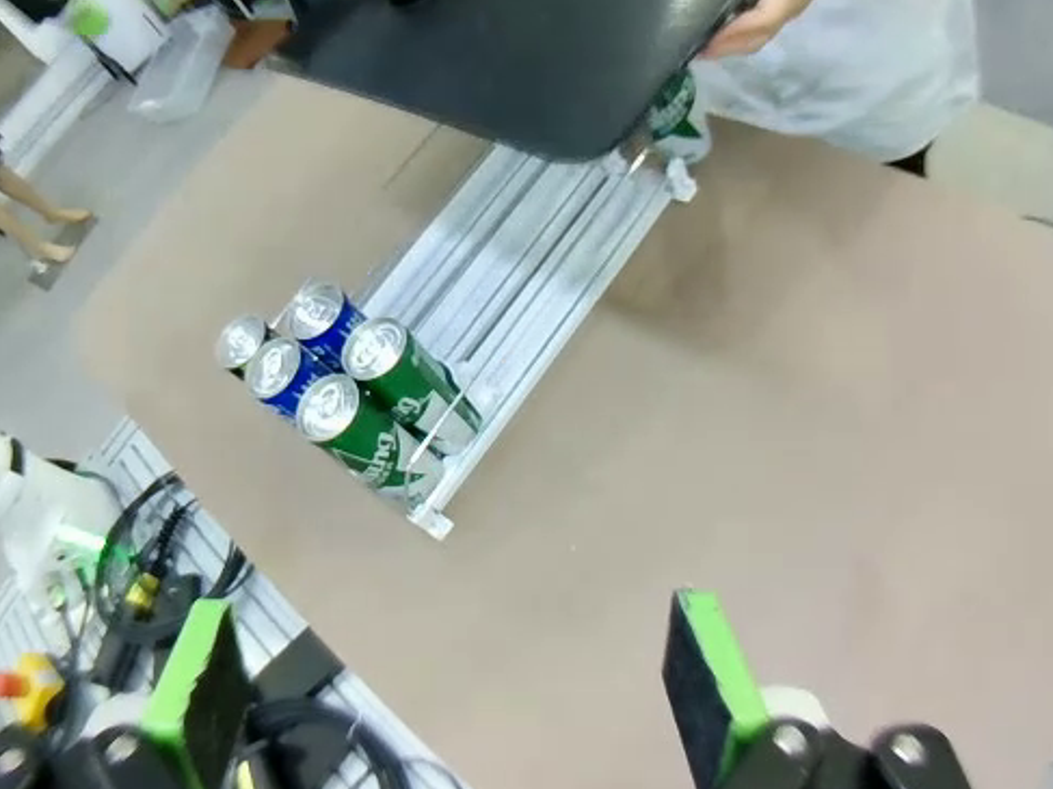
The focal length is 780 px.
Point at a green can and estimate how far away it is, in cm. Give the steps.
Location: (338, 420)
Edge pixels: (346, 464), (390, 416)
Size in the image = √((390 - 346)² + (464 - 416)²) = 65 px
Actual size ≈ 4.6 cm
Depth = focal length · actual size / size in the image = 780 · 4.6 / 65 = 55.2 cm
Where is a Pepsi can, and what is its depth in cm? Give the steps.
Location: (282, 368)
Edge pixels: (263, 400), (301, 348)
Size in the image = √((301 - 263)² + (400 - 348)²) = 64 px
Actual size ≈ 4.8 cm
Depth = focal length · actual size / size in the image = 780 · 4.8 / 64 = 58.5 cm
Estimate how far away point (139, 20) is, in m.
3.761
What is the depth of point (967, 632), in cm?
41.1
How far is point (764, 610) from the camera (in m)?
0.478
